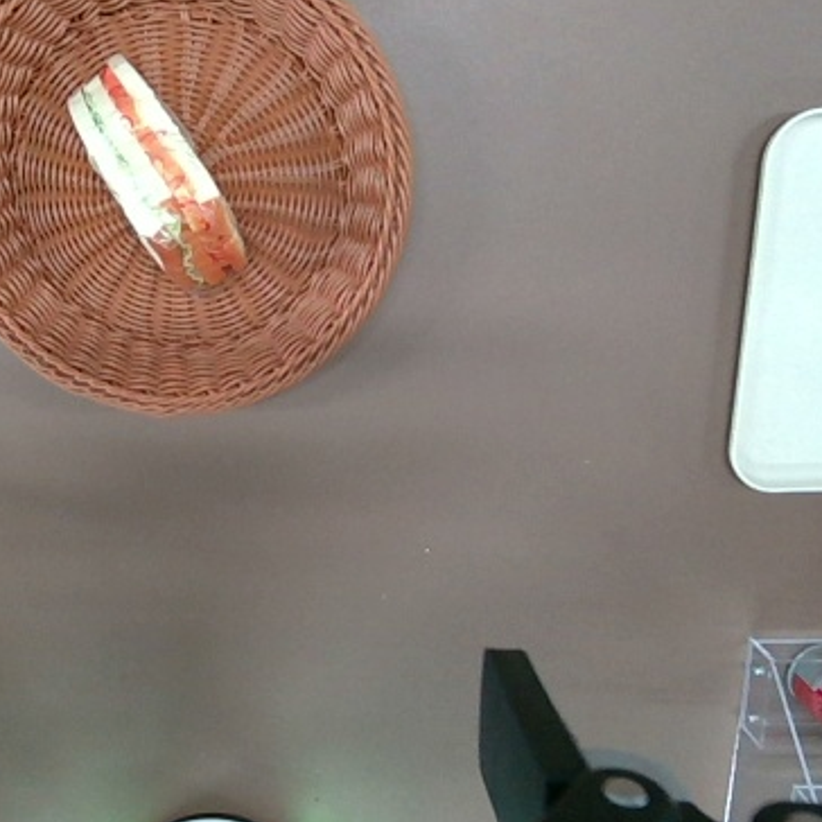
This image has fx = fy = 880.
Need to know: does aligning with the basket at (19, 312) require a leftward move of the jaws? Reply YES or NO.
YES
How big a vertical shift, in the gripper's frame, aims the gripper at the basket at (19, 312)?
3.0 cm up
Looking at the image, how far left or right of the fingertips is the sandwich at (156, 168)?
6.1 cm left
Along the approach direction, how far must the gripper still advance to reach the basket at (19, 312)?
41.1 cm
